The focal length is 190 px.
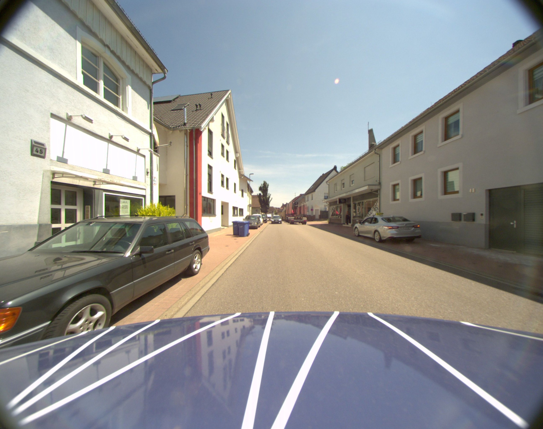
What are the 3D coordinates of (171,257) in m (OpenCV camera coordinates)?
(-2.00, 0.81, 3.77)

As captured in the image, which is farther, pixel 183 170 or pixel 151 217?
pixel 183 170

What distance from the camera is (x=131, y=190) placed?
6.91 m

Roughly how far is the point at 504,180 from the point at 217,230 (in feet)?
55.0

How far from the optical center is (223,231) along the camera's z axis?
17413 millimetres

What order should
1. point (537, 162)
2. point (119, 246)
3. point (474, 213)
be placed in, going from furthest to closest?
point (474, 213)
point (537, 162)
point (119, 246)

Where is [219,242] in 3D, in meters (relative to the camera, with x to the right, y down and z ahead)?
(-3.18, 1.53, 11.54)

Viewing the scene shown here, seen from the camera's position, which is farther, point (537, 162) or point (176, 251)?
point (537, 162)

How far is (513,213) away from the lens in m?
6.85

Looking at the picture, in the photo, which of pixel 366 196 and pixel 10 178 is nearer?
pixel 10 178

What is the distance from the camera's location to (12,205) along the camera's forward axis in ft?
12.7

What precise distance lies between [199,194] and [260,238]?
518 cm

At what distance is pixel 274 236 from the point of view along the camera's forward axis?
14040 millimetres

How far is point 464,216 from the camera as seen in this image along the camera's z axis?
27.6ft

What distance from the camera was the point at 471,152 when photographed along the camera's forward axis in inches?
321

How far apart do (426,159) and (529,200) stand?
4935 mm

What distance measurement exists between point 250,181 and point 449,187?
2494cm

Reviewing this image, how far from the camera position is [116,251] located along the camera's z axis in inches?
146

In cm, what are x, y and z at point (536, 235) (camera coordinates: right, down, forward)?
(866, 63, 626)

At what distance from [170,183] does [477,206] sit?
54.2 ft

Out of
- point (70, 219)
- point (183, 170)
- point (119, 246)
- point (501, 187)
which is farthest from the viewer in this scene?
point (183, 170)

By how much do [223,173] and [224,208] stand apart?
3988mm

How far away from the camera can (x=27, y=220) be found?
13.4 feet
